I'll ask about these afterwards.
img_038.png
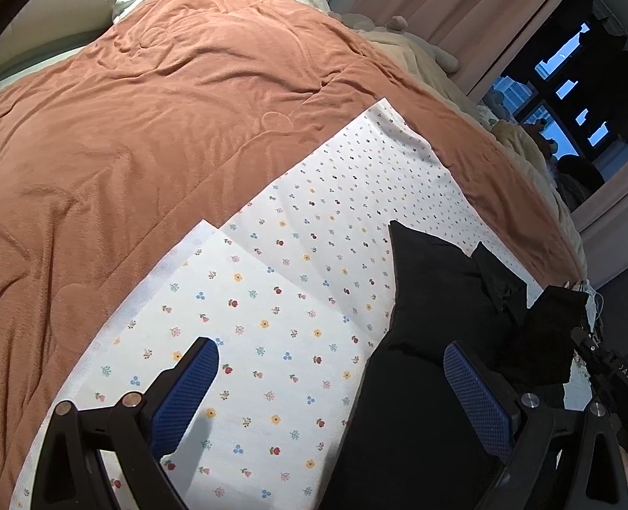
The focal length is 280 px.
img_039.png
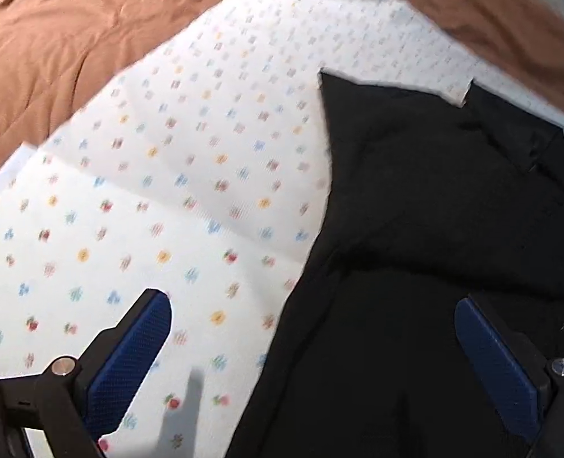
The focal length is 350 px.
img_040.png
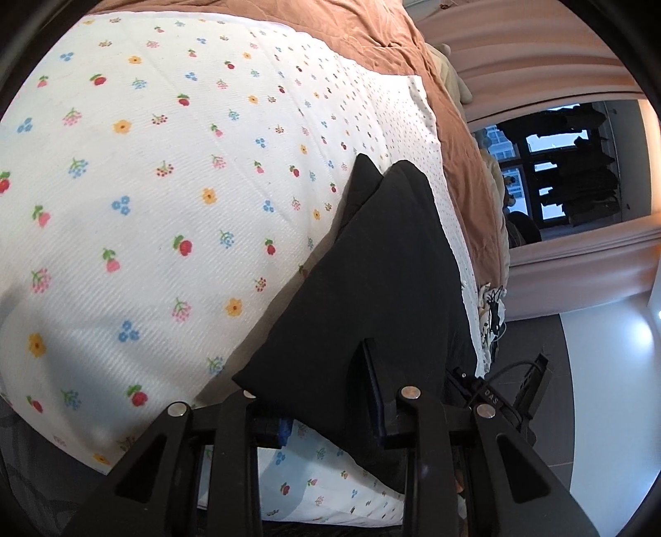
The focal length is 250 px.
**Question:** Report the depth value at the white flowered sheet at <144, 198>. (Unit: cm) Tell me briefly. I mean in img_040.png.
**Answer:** I'd estimate 7.0 cm.

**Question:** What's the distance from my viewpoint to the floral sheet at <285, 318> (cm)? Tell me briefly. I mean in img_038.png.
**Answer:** Estimated at 24.0 cm.

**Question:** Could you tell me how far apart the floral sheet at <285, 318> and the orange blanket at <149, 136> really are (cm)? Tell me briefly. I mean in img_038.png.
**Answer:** Roughly 27.0 cm in a straight line.

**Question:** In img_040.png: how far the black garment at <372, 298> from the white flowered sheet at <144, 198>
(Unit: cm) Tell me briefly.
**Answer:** Close to 12.9 cm.

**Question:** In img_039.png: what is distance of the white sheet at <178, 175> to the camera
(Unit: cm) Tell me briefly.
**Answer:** The white sheet at <178, 175> sits about 22.4 cm away.

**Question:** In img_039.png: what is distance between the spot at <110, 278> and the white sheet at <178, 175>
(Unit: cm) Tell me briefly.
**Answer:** Just about 8.4 cm.

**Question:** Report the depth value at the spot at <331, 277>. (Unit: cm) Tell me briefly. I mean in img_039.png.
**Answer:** About 19.4 cm.

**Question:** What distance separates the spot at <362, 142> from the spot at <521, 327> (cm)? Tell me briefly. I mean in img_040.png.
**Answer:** Roughly 231.4 cm in a straight line.

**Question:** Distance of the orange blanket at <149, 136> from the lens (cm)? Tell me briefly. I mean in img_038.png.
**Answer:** Roughly 27.7 cm from the viewpoint.

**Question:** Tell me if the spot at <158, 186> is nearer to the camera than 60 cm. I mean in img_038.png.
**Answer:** yes

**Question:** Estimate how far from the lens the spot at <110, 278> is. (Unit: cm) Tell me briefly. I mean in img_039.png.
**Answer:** Close to 17.5 cm.

